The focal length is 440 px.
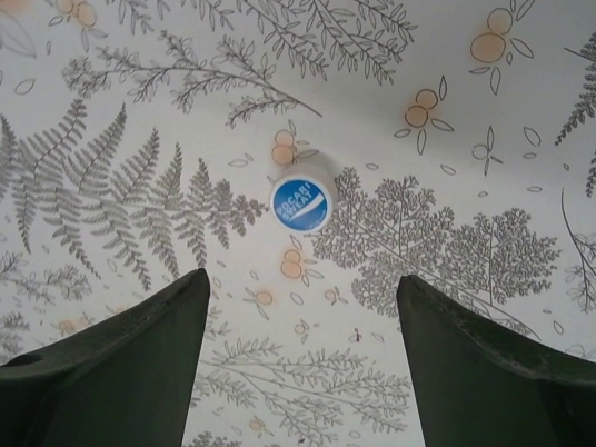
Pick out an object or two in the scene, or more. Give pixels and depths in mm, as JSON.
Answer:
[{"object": "blue cap", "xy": [301, 205], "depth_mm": 194}]

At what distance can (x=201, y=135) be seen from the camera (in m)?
0.205

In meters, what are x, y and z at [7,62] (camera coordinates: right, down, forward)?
(-0.138, -0.076, 0.208)

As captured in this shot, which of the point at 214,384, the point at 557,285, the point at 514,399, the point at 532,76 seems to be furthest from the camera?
the point at 214,384

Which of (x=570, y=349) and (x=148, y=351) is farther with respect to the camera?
(x=570, y=349)

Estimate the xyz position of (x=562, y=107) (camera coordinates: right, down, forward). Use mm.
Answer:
(106, -47, 173)

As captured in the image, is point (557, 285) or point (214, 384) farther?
point (214, 384)

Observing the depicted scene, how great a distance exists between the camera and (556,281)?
0.664 feet

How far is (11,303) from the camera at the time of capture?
27.1cm

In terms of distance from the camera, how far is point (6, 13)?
199mm

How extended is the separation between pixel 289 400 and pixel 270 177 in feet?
0.459

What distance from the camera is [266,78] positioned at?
190mm

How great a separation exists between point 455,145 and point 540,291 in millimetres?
85

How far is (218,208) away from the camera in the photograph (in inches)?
8.62

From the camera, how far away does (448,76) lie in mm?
176

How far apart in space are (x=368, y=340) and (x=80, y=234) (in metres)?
0.167

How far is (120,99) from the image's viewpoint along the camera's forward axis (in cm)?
20.5

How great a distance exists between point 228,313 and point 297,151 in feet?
0.331
